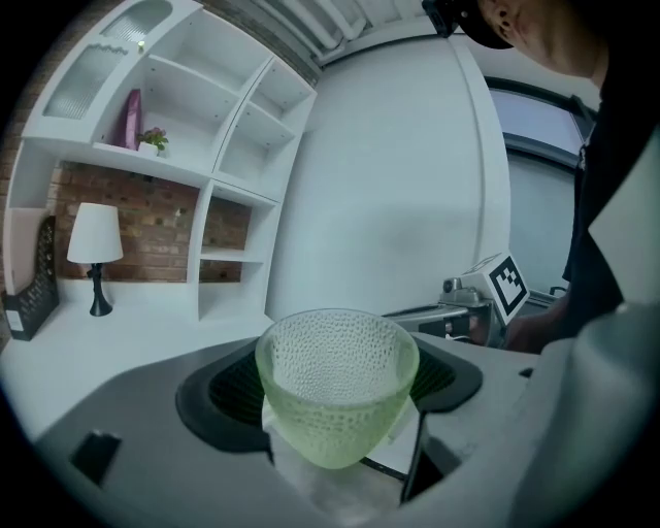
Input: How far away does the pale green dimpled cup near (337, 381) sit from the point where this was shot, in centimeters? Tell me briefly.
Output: Roughly 11.1 cm from the viewpoint.
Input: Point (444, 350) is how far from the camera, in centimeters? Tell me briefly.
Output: 6.6 cm or so.
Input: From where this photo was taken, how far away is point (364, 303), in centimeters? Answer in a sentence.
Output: I'd estimate 58.5 cm.
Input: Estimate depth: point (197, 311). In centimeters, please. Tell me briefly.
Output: About 43.1 cm from the camera.
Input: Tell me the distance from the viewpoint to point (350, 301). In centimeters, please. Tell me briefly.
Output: Looks like 62.0 cm.
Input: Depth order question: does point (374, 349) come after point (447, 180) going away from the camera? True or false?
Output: False.
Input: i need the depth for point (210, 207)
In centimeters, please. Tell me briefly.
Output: About 63.1 cm from the camera.
